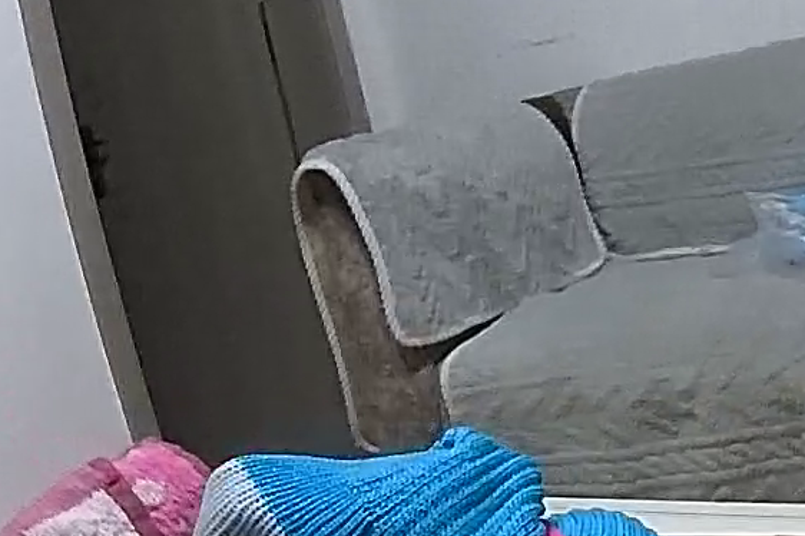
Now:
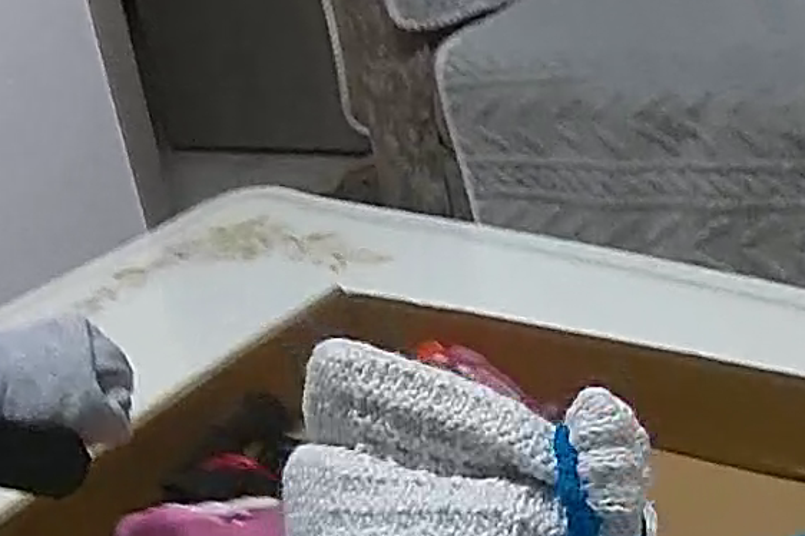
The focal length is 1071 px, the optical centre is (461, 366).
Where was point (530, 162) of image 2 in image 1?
[538, 461]
